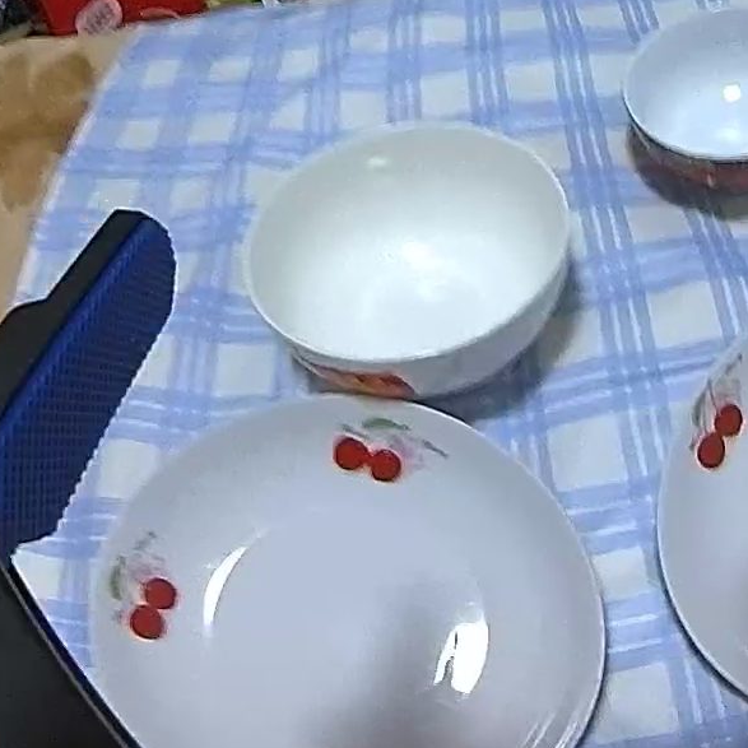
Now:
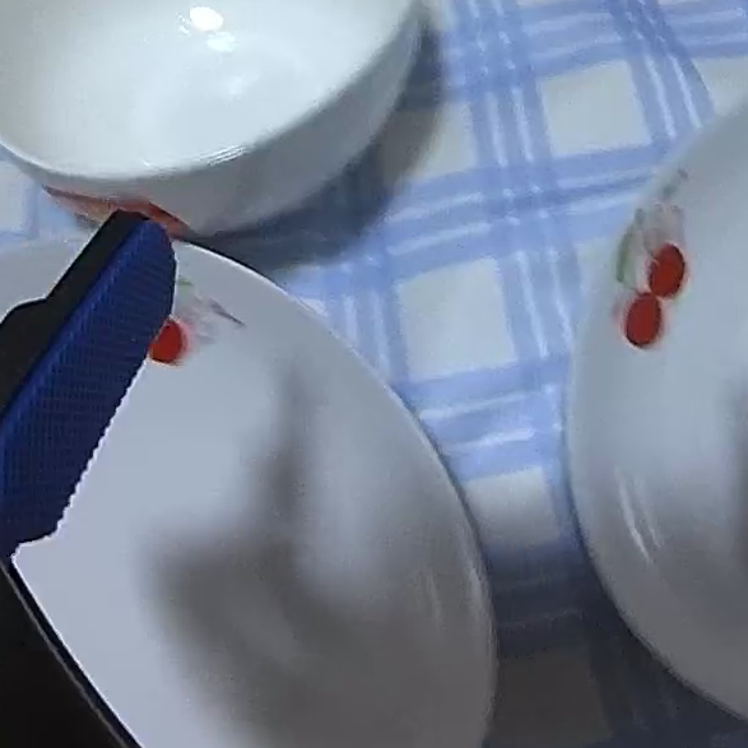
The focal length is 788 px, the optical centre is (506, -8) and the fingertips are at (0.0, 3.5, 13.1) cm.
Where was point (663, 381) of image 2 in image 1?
[726, 490]
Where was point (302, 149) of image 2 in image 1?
[491, 345]
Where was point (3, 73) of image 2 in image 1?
[271, 288]
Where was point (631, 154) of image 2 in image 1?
[709, 345]
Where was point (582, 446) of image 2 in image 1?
[668, 533]
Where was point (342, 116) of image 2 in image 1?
[517, 325]
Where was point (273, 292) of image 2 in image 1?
[471, 432]
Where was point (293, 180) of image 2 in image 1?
[482, 364]
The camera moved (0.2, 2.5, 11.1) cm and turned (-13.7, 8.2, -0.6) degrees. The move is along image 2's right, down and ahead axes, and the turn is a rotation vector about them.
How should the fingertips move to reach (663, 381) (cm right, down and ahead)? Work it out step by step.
Same point in image 1: (726, 490)
Lens distortion: too large to triangulate
Depth ~ 18.2 cm
Right of the camera ~ 4.0 cm
Down from the camera ~ 10.0 cm
From the fingertips = (right, down, depth) - fingertips = (4.0, 10.0, 18.2) - (0.0, 3.5, 13.1) = (4.0, 6.5, 5.1) cm
If I closed now, would that point be between the fingertips? no
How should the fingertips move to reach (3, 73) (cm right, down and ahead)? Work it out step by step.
Same point in image 1: (271, 288)
Lens distortion: too large to triangulate
Depth ~ 18.9 cm
Right of the camera ~ -14.2 cm
Down from the camera ~ 2.3 cm
From the fingertips = (right, down, depth) - fingertips = (-14.2, 2.3, 18.9) - (0.0, 3.5, 13.1) = (-14.2, -1.2, 5.8) cm
If I closed now, would that point be between the fingertips? no
